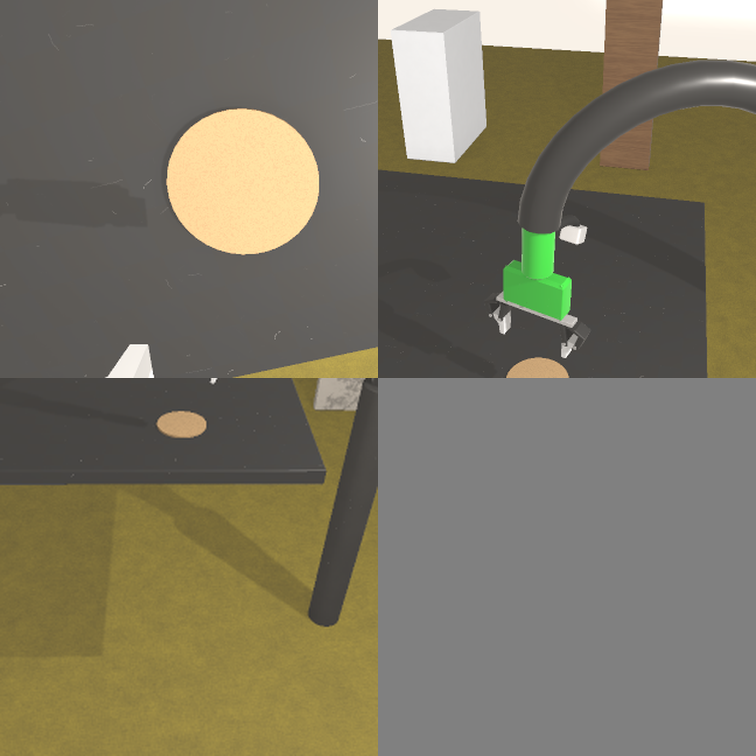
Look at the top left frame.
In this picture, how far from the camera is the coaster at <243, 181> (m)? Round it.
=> 0.22 metres
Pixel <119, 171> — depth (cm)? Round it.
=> 24 centimetres
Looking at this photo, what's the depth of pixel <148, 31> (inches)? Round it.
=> 8 inches
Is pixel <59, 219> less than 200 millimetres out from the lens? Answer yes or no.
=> no
